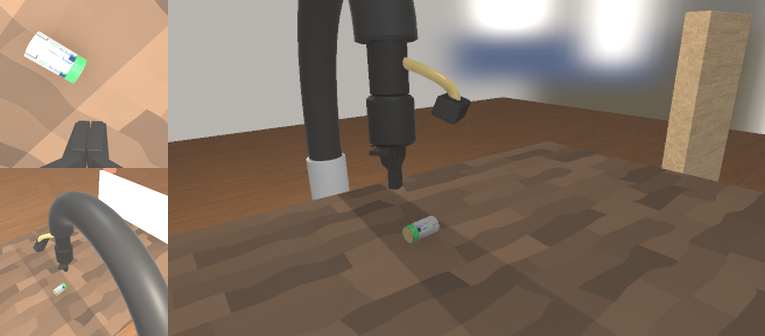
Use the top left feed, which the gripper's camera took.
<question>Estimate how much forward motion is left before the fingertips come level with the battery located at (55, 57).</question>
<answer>about 0.066 metres</answer>
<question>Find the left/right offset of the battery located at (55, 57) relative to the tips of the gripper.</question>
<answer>0.036 metres left</answer>
